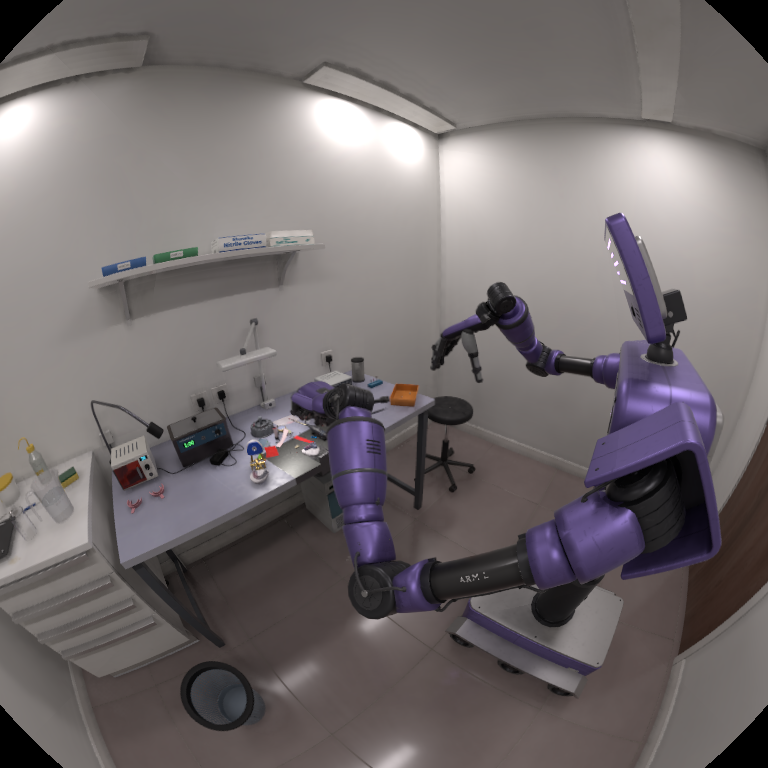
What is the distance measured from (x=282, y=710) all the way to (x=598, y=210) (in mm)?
3069

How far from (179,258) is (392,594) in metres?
1.216

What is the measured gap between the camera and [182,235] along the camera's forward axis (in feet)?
3.182

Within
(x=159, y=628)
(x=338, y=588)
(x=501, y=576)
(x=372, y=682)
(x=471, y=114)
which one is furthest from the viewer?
(x=471, y=114)

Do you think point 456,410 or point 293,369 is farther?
point 456,410

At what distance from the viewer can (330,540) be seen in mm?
1602

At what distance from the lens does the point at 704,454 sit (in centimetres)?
19.9

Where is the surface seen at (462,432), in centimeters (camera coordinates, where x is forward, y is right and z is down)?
(265.1, 71.3, 44.0)

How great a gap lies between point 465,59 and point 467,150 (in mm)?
987

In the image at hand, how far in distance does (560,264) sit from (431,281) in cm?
100.7

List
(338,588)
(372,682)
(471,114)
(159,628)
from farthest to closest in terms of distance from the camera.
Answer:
(471,114) > (338,588) > (372,682) > (159,628)

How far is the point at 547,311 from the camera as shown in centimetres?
182.4

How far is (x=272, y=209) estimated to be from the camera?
1228 mm

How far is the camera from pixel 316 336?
1.651 meters

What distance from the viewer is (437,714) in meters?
0.666

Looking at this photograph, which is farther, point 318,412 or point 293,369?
point 293,369

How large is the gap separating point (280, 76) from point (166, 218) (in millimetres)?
989

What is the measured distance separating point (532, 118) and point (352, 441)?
2326 mm

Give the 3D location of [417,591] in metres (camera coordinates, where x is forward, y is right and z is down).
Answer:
(0.428, 0.057, 0.354)

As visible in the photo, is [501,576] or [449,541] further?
[449,541]

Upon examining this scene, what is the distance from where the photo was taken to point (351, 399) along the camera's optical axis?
73.1 cm

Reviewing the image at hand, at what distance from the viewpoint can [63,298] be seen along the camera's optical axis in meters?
0.655

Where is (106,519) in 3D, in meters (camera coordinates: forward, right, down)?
(0.721, -1.065, 0.520)
